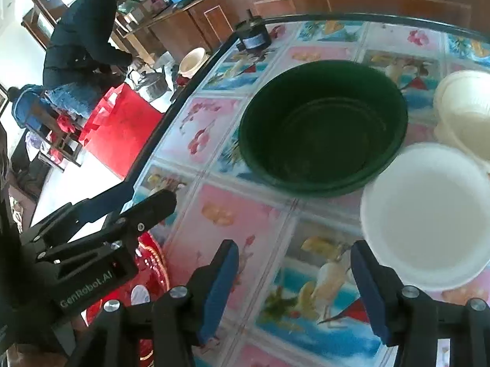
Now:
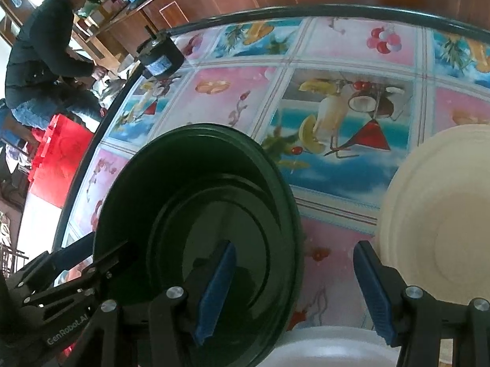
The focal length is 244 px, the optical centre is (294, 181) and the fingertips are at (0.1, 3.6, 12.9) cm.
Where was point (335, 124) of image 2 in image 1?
[396, 78]
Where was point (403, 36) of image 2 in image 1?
[429, 35]
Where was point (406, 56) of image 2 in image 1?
[432, 47]
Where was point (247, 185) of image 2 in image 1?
[361, 106]
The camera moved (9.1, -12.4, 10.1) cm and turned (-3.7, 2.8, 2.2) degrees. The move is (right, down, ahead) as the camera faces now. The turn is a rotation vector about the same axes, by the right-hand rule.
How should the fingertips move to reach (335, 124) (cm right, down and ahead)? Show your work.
Same point in image 1: (396, 78)
Lens distortion: too large to triangulate
Depth by eye ~ 20.0 cm
Right of the camera = (x - centre x) * depth / focal length = (335 - 294) * 20.0 / 244 = 3.4 cm
Down from the camera = (y - centre y) * depth / focal length = (124 - 181) * 20.0 / 244 = -4.7 cm
From the fingertips = (right, down, depth) - fingertips = (3.4, -4.7, 20.0) - (0.1, 3.6, 12.9) = (3.3, -8.3, 7.1) cm
Between the fingers? no
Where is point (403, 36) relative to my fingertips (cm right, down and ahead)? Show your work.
Same point in image 1: (429, 35)
Lens distortion: too large to triangulate
Depth by eye ~ 21.9 cm
Right of the camera ~ 12.3 cm
Down from the camera ~ -16.4 cm
From the fingertips = (right, down, depth) - fingertips = (12.3, -16.4, 21.9) - (0.1, 3.6, 12.9) = (12.2, -20.0, 9.0) cm
Between the fingers? no
